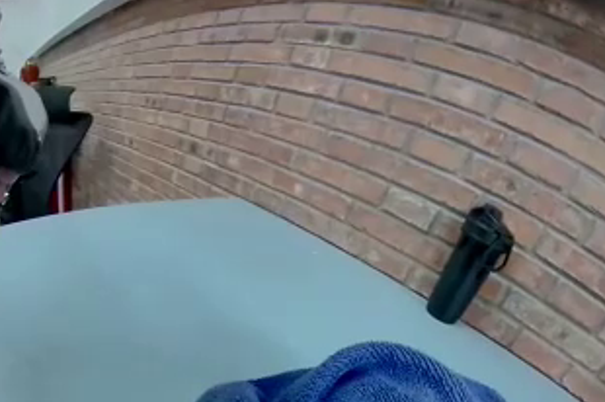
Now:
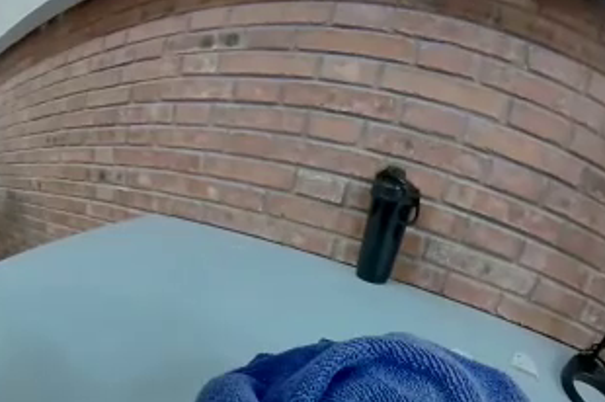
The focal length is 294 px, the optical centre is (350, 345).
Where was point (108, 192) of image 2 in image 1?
[196, 165]
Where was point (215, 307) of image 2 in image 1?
[277, 314]
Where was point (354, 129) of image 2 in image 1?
[457, 157]
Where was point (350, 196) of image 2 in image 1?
[438, 225]
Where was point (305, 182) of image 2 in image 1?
[395, 200]
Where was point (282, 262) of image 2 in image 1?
[353, 278]
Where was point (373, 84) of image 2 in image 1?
[486, 114]
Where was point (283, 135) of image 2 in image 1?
[382, 147]
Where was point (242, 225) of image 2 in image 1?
[321, 229]
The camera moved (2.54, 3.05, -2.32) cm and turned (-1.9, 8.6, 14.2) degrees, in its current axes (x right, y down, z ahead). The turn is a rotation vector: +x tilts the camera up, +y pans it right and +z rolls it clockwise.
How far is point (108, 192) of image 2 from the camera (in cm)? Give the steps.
Same point in image 1: (196, 165)
Lens distortion: too large to triangulate
Depth: about 70.3 cm
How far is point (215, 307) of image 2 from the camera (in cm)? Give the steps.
Same point in image 1: (277, 314)
Lens distortion: too large to triangulate
Depth: about 37.1 cm
